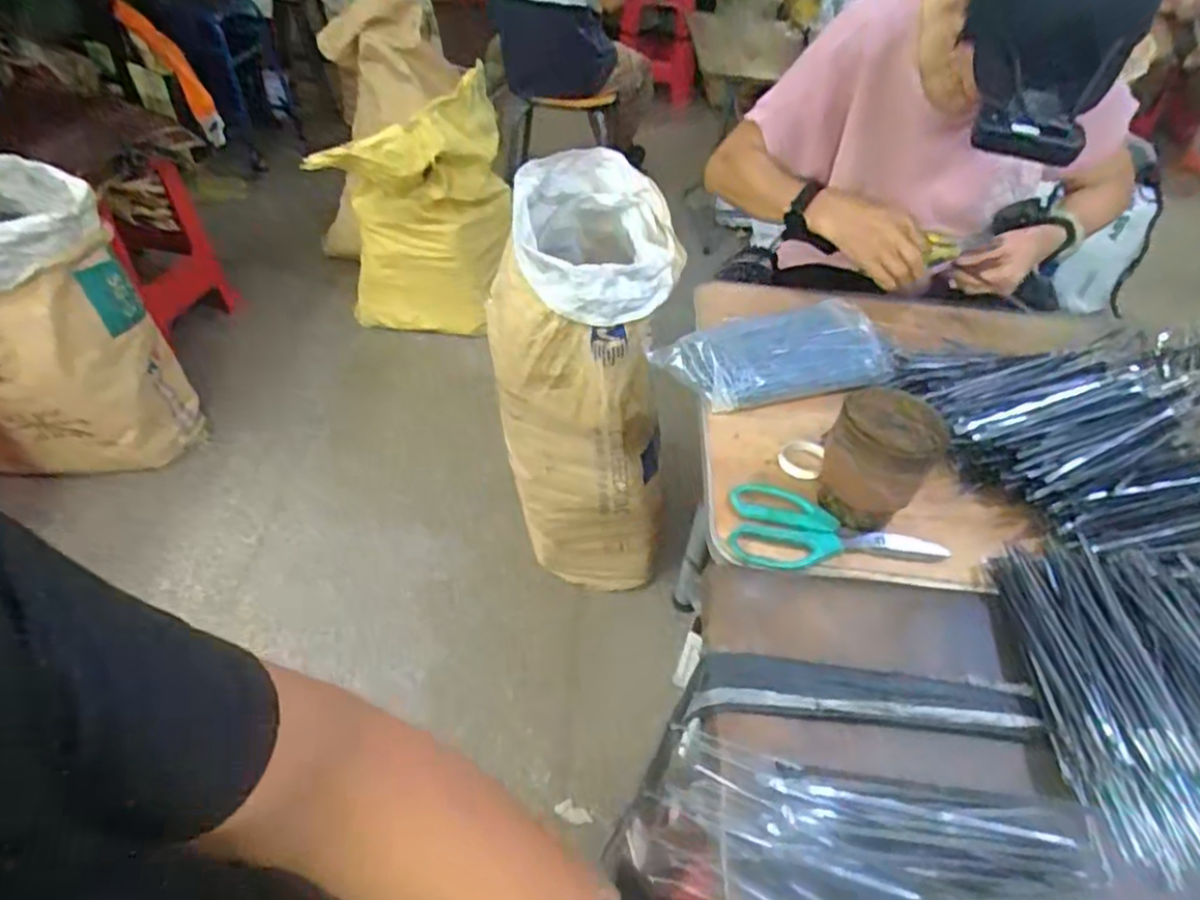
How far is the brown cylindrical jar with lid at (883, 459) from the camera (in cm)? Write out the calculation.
Edge pixels: (920, 398), (833, 515)
Real span across the line of sight ≈ 12.8 cm
Span in pixels = √((920 − 833)² + (515 − 398)²) = 146 px
Focal length ≈ 700 px
Depth = focal length × real span / span in pixels = 700 × 12.8 / 146 = 61.4 cm
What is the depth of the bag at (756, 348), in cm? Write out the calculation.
Edge pixels: (658, 368), (875, 325)
Real span across the line of sight ≈ 24.6 cm
Span in pixels = √((875 − 658)² + (368 − 325)²) = 221 px
Depth = focal length × real span / span in pixels = 700 × 24.6 / 221 = 77.9 cm
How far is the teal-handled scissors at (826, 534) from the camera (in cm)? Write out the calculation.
Edge pixels: (738, 523), (951, 554)
Real span across the line of sight ≈ 19.2 cm
Span in pixels = √((951 − 738)² + (554 − 523)²) = 215 px
Depth = focal length × real span / span in pixels = 700 × 19.2 / 215 = 62.5 cm
